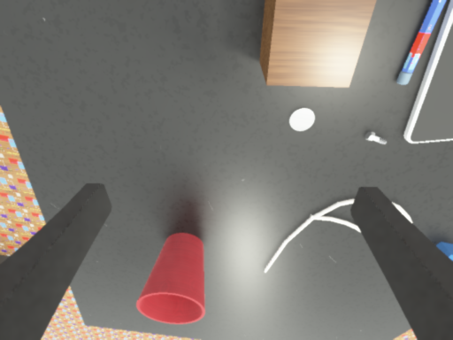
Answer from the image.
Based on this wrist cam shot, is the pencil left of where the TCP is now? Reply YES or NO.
NO.
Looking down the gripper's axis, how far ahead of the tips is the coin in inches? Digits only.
5.6
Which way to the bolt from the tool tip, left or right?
right
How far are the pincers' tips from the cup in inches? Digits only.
8.6
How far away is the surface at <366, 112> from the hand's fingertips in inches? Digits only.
7.6
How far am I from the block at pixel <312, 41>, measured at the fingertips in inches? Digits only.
4.1
